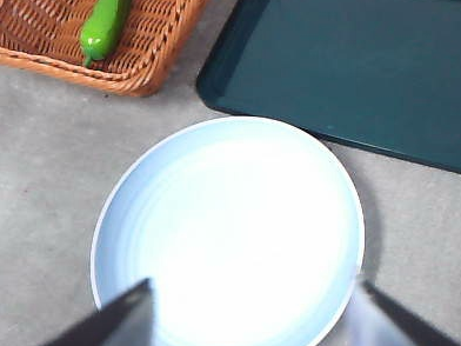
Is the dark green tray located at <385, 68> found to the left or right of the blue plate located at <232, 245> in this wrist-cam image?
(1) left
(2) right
(2) right
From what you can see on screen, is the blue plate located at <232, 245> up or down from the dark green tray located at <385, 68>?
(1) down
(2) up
(1) down
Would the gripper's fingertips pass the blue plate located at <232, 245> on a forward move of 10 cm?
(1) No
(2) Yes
(1) No
